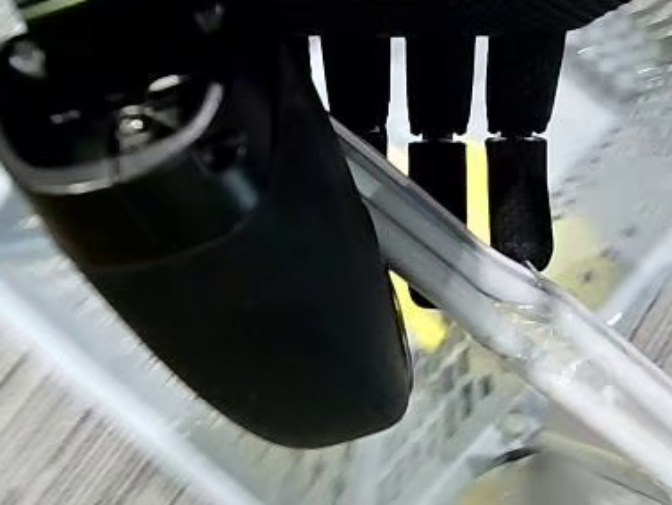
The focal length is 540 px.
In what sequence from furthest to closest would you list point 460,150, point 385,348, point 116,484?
point 116,484
point 460,150
point 385,348

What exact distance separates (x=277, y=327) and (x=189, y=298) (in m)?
0.01

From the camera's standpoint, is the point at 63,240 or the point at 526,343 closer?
the point at 63,240

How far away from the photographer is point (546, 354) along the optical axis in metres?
0.11

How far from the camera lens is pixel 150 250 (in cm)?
6.2

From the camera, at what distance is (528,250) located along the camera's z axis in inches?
5.05

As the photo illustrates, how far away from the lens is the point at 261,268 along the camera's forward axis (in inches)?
2.67

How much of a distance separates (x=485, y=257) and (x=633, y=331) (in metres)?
0.54

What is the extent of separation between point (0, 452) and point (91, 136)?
0.73 m

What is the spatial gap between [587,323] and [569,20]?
6.4 centimetres

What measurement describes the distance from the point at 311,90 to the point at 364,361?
4.1 centimetres

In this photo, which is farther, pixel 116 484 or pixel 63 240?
pixel 116 484

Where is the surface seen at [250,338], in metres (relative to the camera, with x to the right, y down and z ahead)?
(-0.011, 0.011, 0.074)

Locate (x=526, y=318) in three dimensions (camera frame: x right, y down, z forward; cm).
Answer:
(3.8, 1.3, 10.4)

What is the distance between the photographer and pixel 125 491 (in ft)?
2.07

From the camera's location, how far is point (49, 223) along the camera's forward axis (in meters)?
0.07

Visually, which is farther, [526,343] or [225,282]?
[526,343]

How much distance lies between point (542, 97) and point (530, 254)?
3.8cm

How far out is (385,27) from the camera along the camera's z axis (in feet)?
0.24

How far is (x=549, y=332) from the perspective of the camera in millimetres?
106

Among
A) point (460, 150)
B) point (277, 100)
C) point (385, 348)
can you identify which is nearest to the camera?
point (277, 100)

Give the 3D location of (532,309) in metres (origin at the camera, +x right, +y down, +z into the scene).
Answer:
(0.039, 0.011, 0.104)

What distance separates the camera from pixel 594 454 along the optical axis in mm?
169
